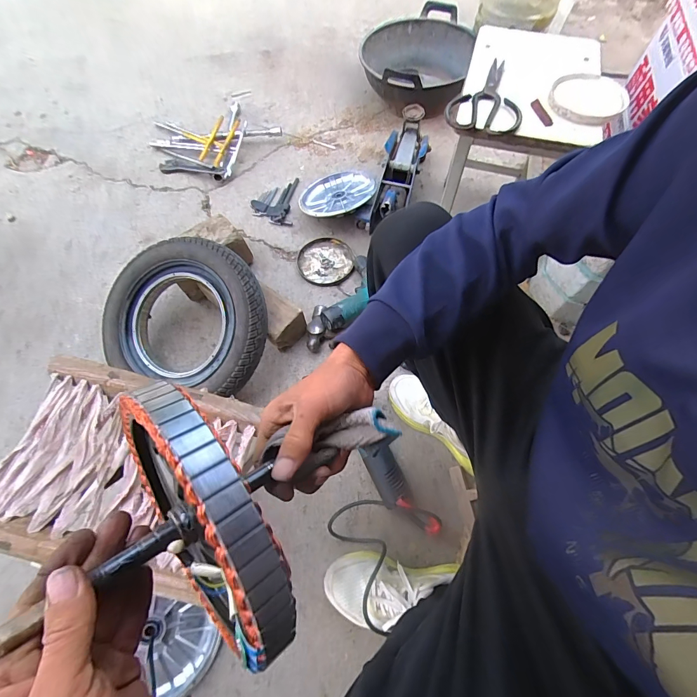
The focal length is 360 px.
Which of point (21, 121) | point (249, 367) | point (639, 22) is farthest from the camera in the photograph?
point (639, 22)

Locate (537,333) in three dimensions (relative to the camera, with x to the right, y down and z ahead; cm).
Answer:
(23.5, -1.8, 44.6)

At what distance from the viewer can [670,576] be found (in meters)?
0.18

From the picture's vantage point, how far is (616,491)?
10.16 inches

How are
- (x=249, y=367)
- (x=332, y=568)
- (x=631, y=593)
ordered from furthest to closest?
(x=249, y=367) > (x=332, y=568) > (x=631, y=593)

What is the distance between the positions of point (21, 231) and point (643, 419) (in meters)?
1.39

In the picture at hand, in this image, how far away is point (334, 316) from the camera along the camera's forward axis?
30.92 inches

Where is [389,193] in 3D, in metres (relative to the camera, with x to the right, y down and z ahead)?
(0.096, -0.364, 0.848)

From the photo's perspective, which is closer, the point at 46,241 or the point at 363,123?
the point at 46,241

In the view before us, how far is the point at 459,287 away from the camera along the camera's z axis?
355 mm

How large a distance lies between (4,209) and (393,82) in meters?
1.17

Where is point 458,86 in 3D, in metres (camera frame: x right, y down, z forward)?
(0.323, -0.775, 1.064)

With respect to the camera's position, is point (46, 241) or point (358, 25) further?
point (358, 25)

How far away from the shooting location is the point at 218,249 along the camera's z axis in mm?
708

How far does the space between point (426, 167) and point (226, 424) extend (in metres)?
0.96

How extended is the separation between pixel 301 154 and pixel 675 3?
33.23 inches

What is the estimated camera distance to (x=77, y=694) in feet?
0.56

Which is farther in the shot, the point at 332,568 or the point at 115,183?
the point at 115,183

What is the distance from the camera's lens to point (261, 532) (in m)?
0.18

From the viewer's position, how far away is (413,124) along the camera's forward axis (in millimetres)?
954

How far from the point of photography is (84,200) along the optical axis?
103.0 centimetres

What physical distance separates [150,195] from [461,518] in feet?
3.70

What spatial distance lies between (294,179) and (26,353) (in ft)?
2.63
